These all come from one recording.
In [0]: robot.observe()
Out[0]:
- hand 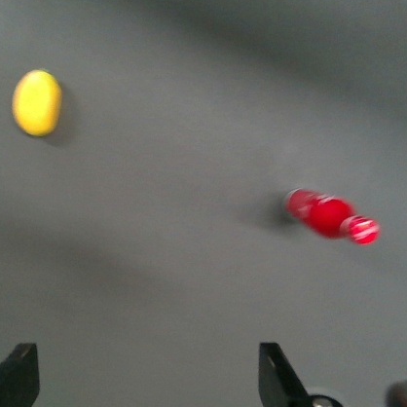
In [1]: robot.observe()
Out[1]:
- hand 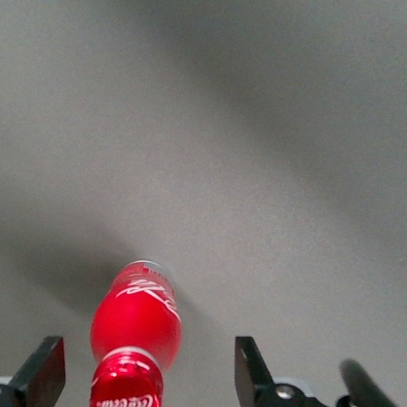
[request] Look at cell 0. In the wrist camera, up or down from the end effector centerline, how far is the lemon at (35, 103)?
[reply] Up 160 mm
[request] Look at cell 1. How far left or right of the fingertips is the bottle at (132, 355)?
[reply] Left 4 mm
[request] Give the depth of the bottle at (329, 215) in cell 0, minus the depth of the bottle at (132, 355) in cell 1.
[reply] 275 mm
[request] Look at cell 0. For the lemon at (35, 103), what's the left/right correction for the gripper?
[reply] Left 162 mm
